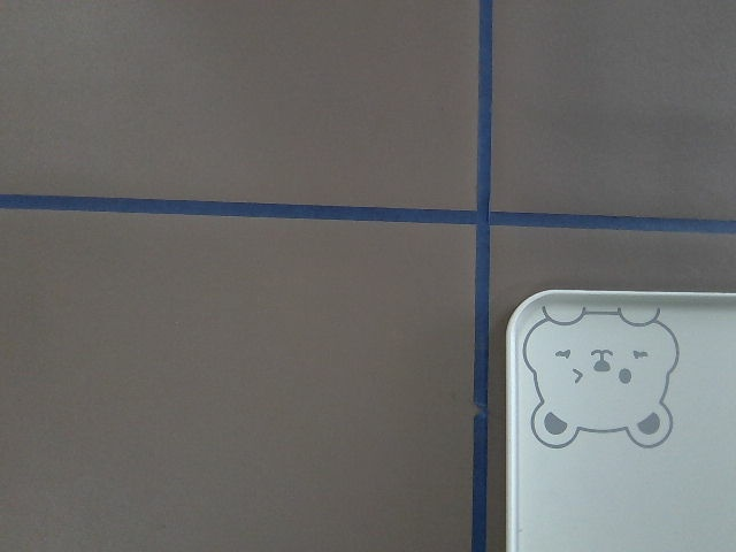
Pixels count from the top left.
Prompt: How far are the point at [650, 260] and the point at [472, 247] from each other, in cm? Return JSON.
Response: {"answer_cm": 13.1}

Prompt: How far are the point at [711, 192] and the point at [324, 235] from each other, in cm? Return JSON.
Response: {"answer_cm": 28.6}

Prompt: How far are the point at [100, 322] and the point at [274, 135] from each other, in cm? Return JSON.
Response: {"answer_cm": 17.7}

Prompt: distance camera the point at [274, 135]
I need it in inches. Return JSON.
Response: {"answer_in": 15.0}

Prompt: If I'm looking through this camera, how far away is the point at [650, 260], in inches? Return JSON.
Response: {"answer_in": 15.3}

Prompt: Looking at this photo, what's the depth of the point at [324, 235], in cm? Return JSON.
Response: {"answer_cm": 37.8}

